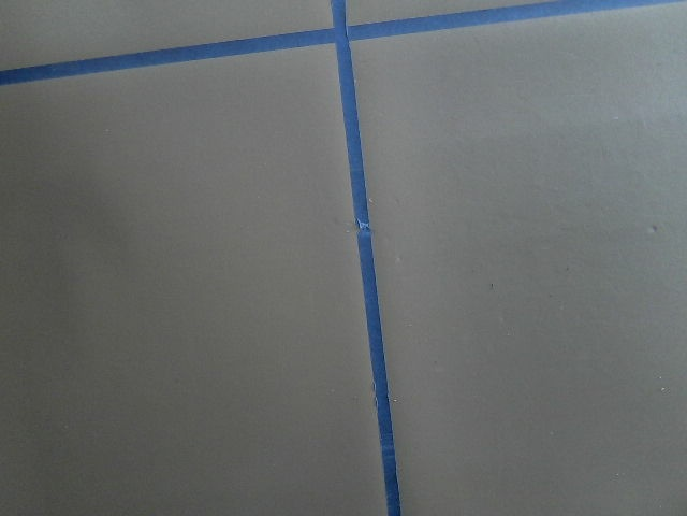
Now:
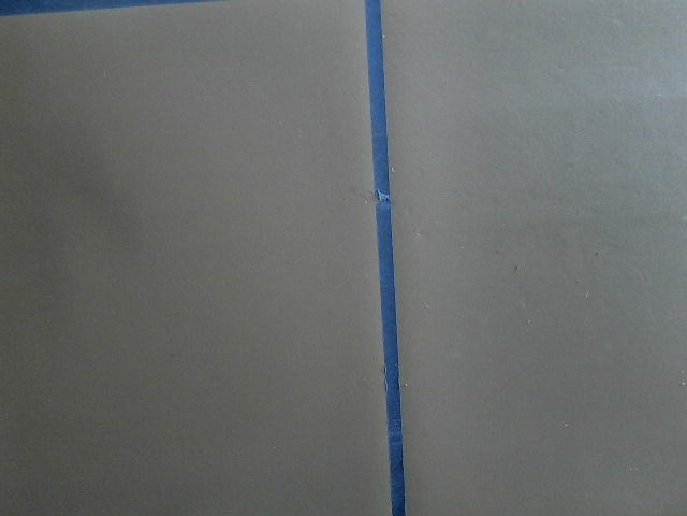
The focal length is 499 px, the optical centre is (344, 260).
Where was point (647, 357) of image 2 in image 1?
[625, 364]
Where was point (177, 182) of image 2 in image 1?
[175, 221]
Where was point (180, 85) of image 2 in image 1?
[175, 135]
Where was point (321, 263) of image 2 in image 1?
[309, 290]
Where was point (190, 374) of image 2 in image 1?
[193, 398]
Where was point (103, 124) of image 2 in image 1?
[107, 173]
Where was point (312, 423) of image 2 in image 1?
[309, 440]
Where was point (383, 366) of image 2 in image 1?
[372, 383]
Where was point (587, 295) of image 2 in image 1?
[562, 307]
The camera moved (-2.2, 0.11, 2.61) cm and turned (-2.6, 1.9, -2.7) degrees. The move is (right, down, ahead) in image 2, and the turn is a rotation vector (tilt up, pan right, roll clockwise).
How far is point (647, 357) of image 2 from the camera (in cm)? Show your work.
In image 1: (625, 364)
Lens distortion: small
Corrected for the turn = (625, 364) rotated by (2.6, -1.9, 2.7) degrees = (597, 351)
Disparity in x = 597 − 647 = -50 px
Pixels from centre = 597 − 344 = 253 px
Depth = (focal length × move right − pixels from centre × move ahead) ÷ disparity = (499 × (-2.2) − 253 × 2.61) ÷ (-50) = (-1097.8 − 660.33) ÷ (-50) = -1758.13 ÷ (-50) = 35.2 cm
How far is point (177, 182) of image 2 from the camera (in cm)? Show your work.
In image 1: (175, 221)
Lens distortion: small
Corrected for the turn = (175, 221) rotated by (2.6, -1.9, 2.7) degrees = (158, 189)
Disparity in x = 158 − 177 = -19 px
Pixels from centre = 158 − 344 = -186 px
Depth = (focal length × move right − pixels from centre × move ahead) ÷ disparity = (499 × (-2.2) − (-186) × 2.61) ÷ (-19) = (-1097.8 − (-485.46)) ÷ (-19) = -612.34 ÷ (-19) = 32.2 cm
